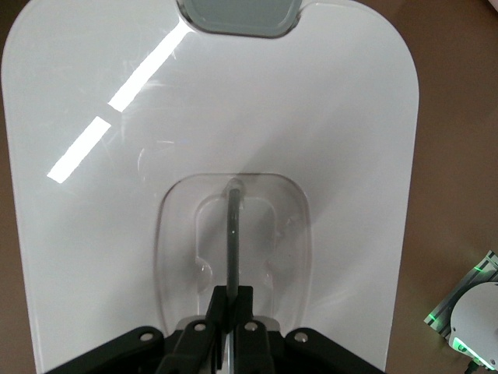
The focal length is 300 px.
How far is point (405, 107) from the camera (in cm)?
18.1
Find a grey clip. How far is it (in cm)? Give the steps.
Location: (237, 15)
Opposite edges: (185, 19), (298, 19)
Apparent span = 298 - 185 = 113 px
Real span ~ 6.1 cm
Depth = focal length * real span / apparent span = 300 * 6.1 / 113 = 16.2 cm
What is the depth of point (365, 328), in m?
0.21
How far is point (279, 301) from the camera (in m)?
0.21
